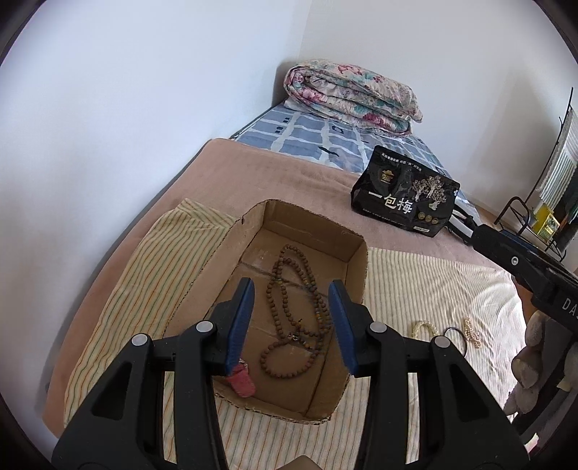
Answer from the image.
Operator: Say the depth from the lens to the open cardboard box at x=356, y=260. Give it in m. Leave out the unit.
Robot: 0.32
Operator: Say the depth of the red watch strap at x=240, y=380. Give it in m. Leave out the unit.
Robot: 0.16
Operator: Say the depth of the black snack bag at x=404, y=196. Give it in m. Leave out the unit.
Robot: 0.43
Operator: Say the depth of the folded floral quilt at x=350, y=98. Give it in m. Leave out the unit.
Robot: 0.96
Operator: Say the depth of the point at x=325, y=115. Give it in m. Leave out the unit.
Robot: 1.03
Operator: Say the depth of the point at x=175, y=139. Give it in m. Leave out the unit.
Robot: 0.40
